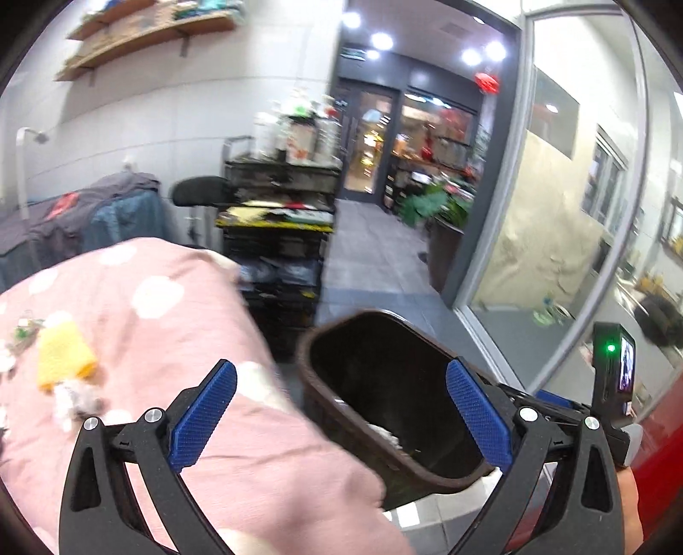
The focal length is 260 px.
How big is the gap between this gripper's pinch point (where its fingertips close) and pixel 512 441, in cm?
9.1

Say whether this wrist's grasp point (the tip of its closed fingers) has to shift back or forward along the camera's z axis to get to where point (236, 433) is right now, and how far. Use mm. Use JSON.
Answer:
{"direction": "forward", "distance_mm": 35}

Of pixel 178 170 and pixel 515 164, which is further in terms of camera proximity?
pixel 515 164

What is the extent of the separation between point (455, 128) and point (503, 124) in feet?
11.03

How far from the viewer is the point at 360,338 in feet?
1.48

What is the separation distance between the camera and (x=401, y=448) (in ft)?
1.64

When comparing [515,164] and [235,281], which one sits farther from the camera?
[515,164]

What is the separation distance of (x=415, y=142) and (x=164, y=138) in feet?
12.96

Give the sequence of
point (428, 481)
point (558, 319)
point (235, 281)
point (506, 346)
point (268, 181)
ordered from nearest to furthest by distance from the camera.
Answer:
point (428, 481) < point (235, 281) < point (268, 181) < point (506, 346) < point (558, 319)

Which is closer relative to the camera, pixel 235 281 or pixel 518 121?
pixel 235 281

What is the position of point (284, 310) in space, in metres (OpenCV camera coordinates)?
(-0.215, 0.086, 0.947)

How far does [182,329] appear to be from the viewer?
24.8 cm

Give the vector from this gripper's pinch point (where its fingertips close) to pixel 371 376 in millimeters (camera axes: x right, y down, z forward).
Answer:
(57, 145, 373)

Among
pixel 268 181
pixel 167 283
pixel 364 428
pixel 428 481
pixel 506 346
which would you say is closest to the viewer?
pixel 428 481

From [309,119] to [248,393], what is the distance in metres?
0.70

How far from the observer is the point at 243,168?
0.67 meters

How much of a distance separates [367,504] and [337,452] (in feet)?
0.19

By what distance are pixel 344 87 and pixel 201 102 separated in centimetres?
341.6

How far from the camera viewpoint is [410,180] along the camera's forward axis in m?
3.62

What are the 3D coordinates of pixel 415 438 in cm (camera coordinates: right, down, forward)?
(15.1, 31.8, 47.0)

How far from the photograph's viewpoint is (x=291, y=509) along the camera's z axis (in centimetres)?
12.2

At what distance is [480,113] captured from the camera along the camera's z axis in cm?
352.7

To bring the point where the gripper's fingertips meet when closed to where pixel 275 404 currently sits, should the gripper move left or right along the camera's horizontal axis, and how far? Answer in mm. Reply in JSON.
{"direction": "left", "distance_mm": 60}

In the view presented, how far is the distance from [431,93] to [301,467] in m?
4.91

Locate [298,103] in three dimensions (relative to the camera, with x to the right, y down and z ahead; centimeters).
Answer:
(-15.1, -62.4, 72.4)

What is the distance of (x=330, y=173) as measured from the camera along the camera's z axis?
70.6cm

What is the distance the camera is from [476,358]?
4.275ft
